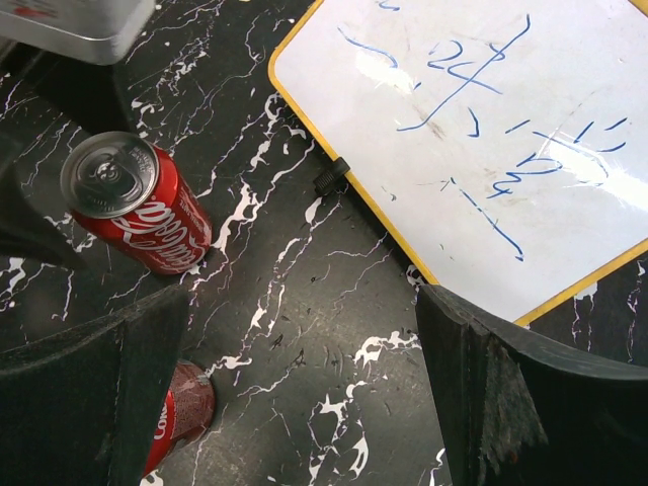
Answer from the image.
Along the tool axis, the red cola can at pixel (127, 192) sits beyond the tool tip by 8.1 cm.
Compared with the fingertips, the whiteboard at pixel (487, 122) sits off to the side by 12.5 cm right.
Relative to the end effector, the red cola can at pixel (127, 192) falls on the left.
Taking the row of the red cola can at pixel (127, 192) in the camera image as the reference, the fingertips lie below it.
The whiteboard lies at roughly 27.8 cm from the camera.
